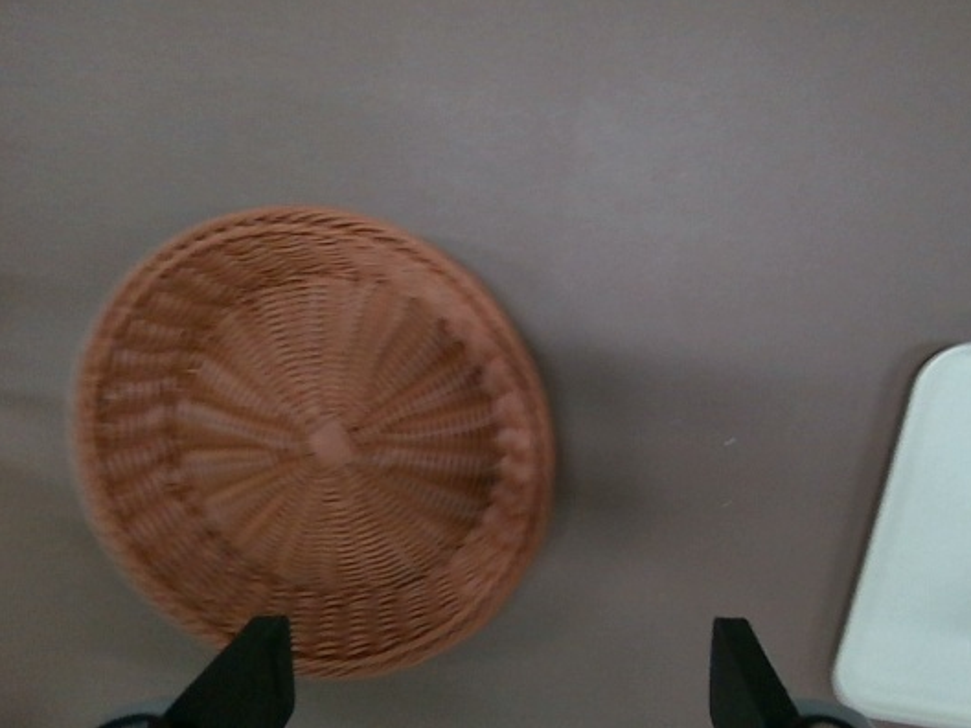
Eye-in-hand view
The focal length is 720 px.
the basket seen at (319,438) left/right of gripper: Left
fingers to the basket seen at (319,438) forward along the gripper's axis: 304 mm
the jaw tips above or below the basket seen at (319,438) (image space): Below
